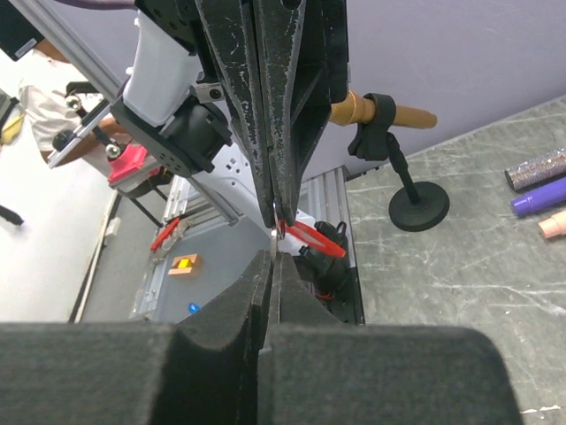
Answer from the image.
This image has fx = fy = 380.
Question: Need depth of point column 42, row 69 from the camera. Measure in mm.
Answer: 2885 mm

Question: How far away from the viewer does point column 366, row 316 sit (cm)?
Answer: 63.6 cm

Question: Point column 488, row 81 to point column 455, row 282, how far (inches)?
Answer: 15.9 in

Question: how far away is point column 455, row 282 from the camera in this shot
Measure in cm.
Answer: 59.4 cm

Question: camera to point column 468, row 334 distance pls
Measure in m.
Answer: 0.033 m

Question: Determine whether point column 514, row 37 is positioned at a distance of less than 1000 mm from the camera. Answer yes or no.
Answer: yes

